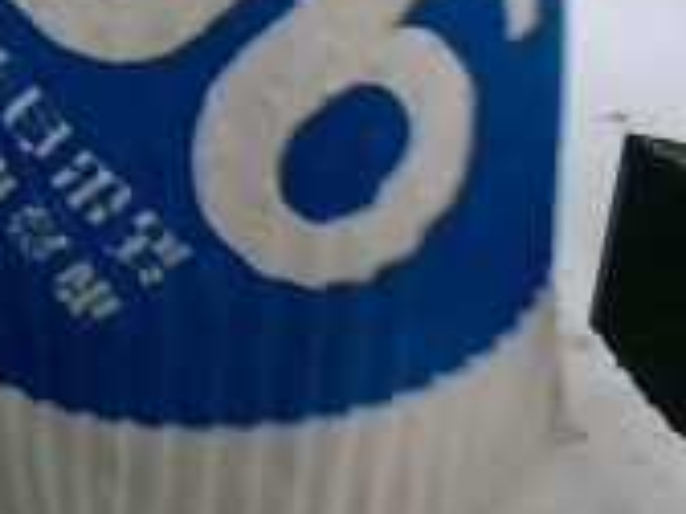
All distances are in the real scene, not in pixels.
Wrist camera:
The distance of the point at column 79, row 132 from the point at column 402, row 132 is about 0.029 m.
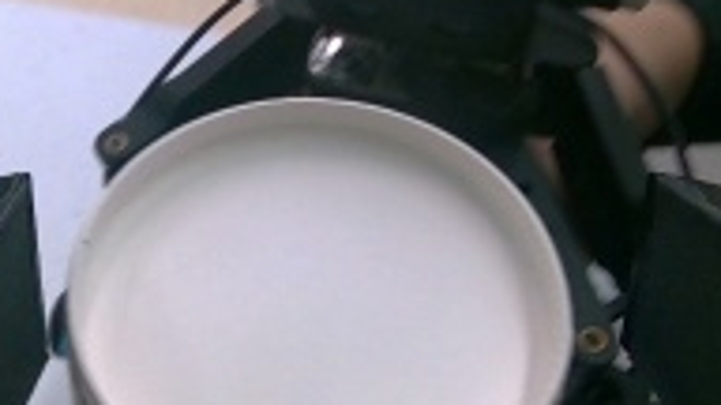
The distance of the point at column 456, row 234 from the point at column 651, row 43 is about 0.204 m.
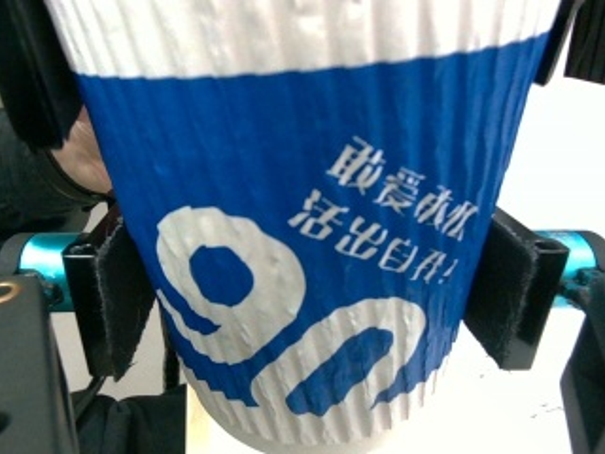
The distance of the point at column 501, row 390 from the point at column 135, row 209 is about 0.211 m.
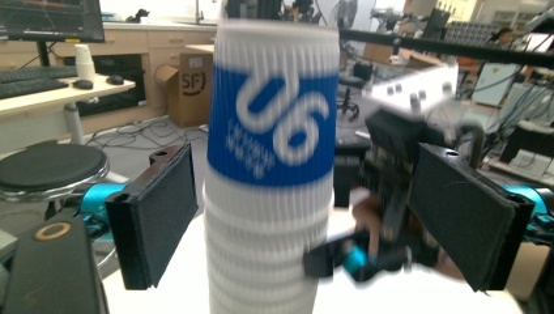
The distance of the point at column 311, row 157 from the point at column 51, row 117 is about 1.950 m.
